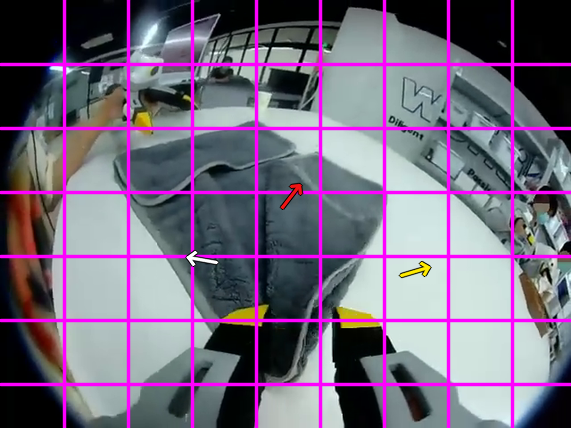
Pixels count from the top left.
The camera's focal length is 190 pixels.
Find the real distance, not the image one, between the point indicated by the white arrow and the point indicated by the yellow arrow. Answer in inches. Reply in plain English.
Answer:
12 inches or so.
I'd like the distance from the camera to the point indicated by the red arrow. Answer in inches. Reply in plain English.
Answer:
I'd say 10 inches.
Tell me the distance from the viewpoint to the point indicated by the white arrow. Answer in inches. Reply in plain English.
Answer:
Roughly 6 inches.
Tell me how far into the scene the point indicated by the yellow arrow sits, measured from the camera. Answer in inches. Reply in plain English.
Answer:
Approximately 9 inches.
